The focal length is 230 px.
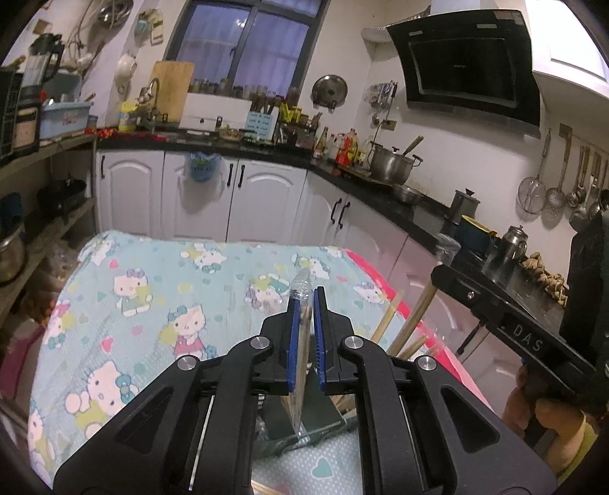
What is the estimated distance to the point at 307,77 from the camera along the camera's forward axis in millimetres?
1504

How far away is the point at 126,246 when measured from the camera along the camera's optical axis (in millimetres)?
438

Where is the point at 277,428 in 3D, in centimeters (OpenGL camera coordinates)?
(-2.5, -17.5, -16.8)

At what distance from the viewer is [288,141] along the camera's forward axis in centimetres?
161.2

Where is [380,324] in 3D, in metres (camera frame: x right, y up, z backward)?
(0.085, -0.091, -0.240)

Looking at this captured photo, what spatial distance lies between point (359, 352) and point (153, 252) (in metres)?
0.545

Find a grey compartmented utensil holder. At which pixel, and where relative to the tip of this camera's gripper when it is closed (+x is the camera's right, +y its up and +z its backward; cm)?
[324, 415], offset (2.0, -13.7, -5.6)

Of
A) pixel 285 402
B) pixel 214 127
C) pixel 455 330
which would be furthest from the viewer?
pixel 214 127

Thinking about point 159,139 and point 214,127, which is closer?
point 159,139

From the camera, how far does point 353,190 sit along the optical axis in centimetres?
94.9

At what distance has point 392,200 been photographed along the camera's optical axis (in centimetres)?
87.5

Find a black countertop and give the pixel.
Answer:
(418, 213)

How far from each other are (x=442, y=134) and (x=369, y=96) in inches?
31.81

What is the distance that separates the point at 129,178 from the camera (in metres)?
0.950

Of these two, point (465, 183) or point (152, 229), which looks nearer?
point (465, 183)

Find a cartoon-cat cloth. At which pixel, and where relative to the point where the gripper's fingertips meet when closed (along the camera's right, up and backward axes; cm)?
[159, 305], offset (-25.7, -7.7, -21.9)

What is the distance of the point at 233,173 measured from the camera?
1.180m

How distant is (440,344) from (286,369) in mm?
520

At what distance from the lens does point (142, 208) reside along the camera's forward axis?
41.83 inches

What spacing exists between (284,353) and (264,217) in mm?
1338
